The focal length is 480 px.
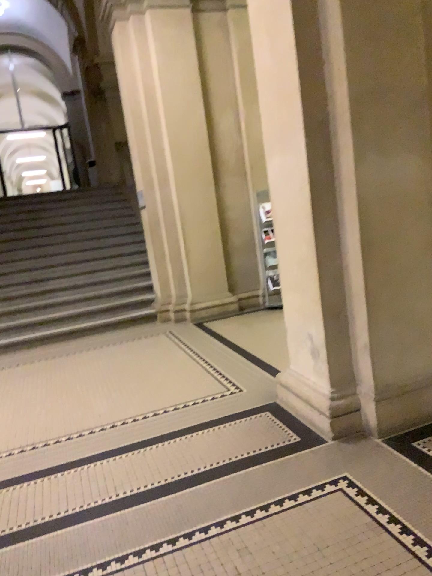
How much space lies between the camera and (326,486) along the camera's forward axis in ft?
8.02

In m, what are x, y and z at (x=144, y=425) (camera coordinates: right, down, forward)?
(-0.52, 1.04, 3.47)

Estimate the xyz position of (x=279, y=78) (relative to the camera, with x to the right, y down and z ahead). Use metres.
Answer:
(0.38, -1.22, 2.87)

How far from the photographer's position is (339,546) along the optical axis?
202 centimetres

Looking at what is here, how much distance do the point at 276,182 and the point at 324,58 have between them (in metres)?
0.79

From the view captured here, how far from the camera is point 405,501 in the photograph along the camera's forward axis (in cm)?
225

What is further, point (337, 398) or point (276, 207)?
point (276, 207)

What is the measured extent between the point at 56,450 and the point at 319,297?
6.69 ft

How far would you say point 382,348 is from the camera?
2869 millimetres

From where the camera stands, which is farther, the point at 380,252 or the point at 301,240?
the point at 301,240

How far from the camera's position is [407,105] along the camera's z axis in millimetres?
2734

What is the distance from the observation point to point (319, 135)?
2779mm

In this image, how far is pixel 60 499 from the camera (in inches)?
104

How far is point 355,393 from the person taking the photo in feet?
9.69

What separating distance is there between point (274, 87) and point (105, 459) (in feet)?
8.36

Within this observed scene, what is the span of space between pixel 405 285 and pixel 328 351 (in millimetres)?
601

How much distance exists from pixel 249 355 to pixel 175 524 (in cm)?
248

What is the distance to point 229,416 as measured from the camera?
342 cm

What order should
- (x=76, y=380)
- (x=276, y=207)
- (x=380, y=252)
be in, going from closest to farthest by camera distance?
(x=380, y=252) → (x=276, y=207) → (x=76, y=380)

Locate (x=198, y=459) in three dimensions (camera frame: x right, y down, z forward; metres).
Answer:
(-0.10, 1.07, 2.87)

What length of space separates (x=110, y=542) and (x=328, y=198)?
7.09 feet

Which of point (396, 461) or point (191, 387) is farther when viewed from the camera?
point (191, 387)

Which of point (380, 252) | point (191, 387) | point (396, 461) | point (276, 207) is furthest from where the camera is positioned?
point (191, 387)
